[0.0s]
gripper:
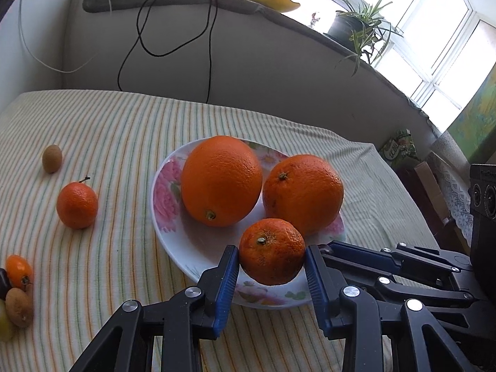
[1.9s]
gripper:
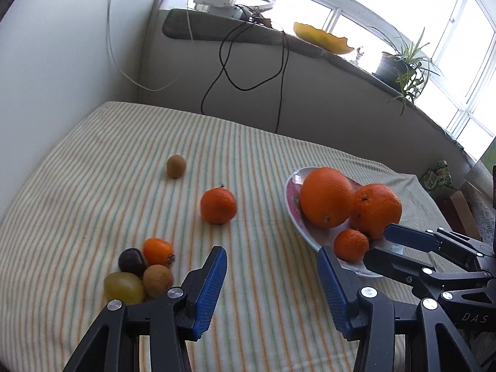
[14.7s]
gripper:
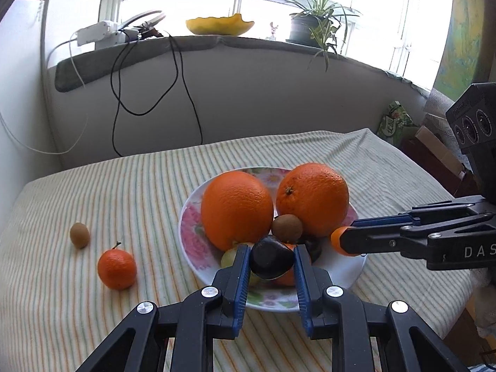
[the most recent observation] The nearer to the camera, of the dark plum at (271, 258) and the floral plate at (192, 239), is the dark plum.
